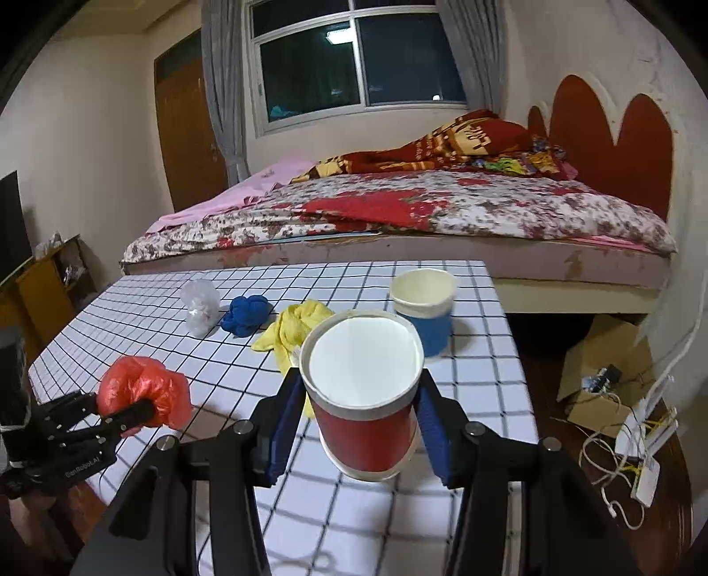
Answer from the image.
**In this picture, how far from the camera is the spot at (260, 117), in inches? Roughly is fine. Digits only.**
67

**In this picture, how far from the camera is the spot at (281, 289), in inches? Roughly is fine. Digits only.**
19

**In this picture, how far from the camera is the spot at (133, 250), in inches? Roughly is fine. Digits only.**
29

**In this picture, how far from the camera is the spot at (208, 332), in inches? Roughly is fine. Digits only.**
15

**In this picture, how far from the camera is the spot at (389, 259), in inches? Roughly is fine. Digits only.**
22

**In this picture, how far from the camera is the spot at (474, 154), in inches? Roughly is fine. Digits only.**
42

